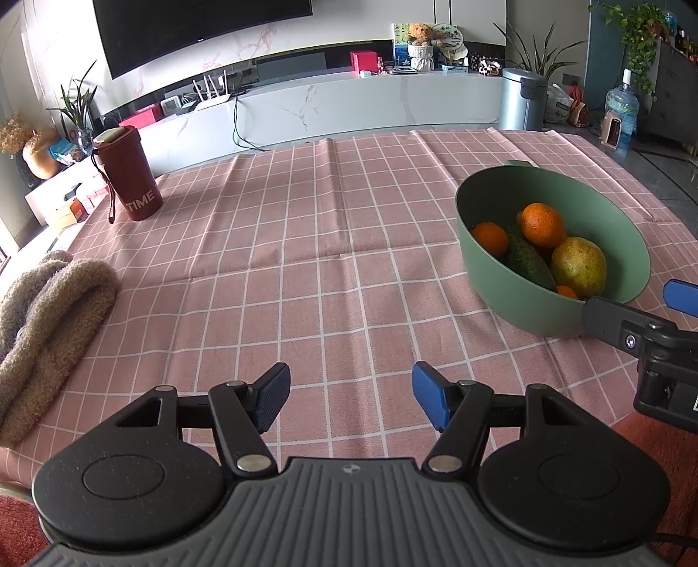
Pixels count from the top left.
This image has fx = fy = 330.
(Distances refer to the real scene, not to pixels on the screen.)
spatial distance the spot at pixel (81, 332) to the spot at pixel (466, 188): 445 mm
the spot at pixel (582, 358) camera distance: 230 mm
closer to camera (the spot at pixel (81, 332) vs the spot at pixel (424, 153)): the spot at pixel (81, 332)
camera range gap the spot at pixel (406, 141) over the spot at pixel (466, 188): 256 mm
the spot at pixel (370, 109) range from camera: 1533 mm
